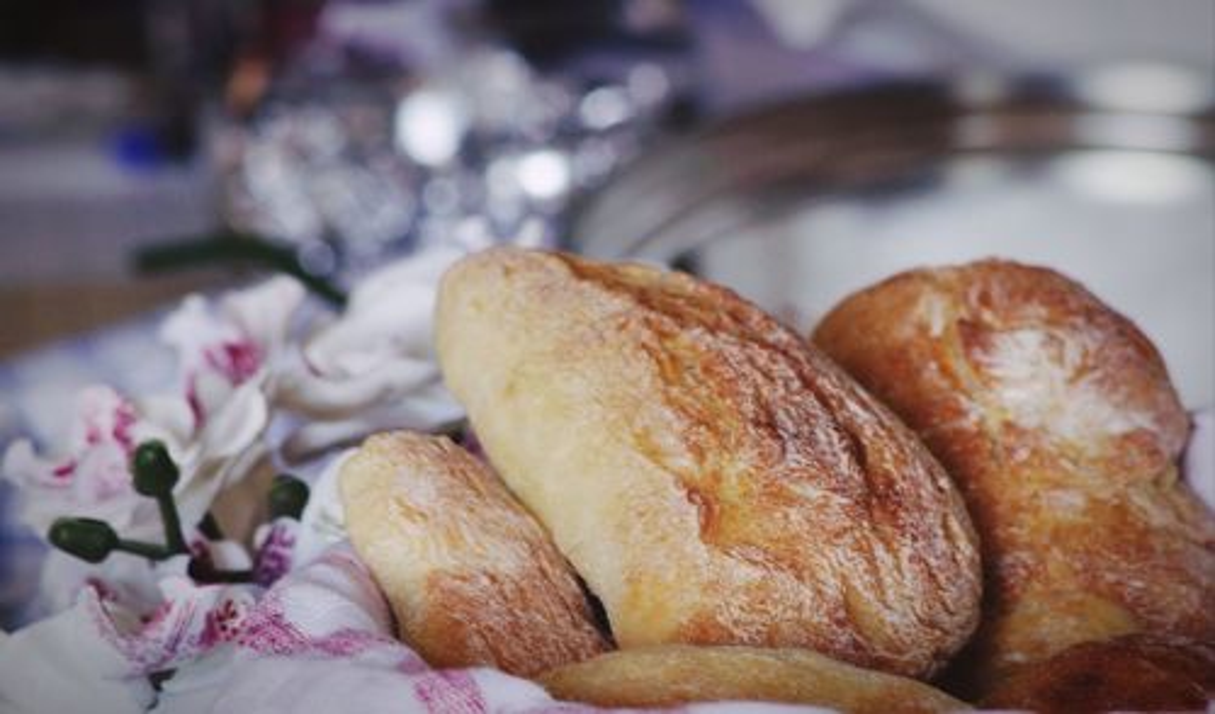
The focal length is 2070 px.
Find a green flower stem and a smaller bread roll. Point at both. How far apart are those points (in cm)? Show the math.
Green flower stem: pixel (234, 256), depth: about 59.6 cm
Smaller bread roll: pixel (462, 559), depth: about 46.2 cm
Difference in the image plane: about 10.6 cm
Depth difference = 59.6 - 46.2 = 13.4 cm
Straight-line distance = sqrt(difference in the image plane^2 + depth difference^2) = sqrt(10.6^2 + 13.4^2) = 17.1 cm
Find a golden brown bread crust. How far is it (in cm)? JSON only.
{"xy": [705, 462], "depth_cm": 46.4}
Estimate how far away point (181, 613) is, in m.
0.476
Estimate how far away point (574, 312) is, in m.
0.491
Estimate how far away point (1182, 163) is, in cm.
75.8
